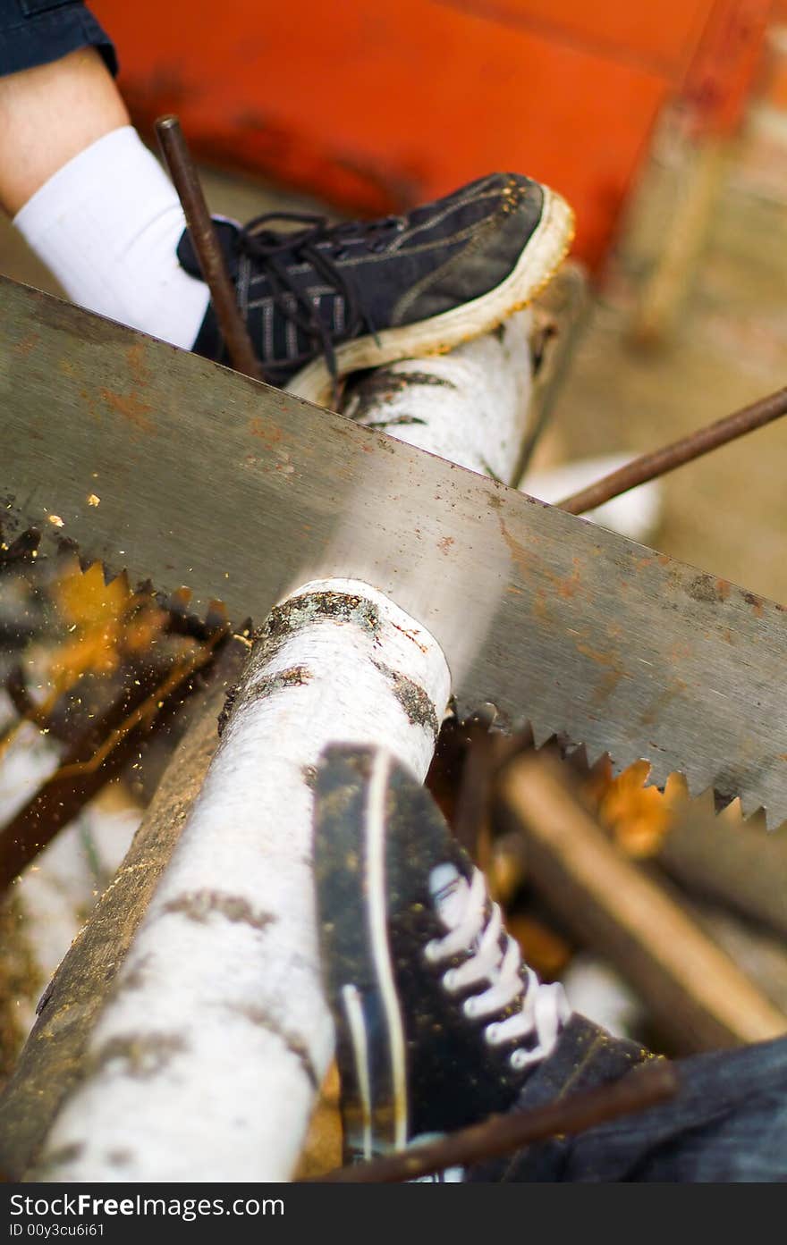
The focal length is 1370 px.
(1) Estimate the camera's range to the black sneaker at column 415, row 963.
Solution: 71.4 centimetres
(2) hey which is further back, the birch log or the spot at pixel column 3, row 843
Solution: the spot at pixel column 3, row 843
(3) The white shoelace and the metal pipe at column 206, row 246: which is further from the camera?
Solution: the metal pipe
(4) nearer the camera? the spot at pixel column 773, row 885 or the spot at pixel column 467, row 905
Solution: the spot at pixel column 467, row 905
(5) What's the distance to the spot at pixel column 163, row 527 from the camera position?
Solution: 99.4 centimetres
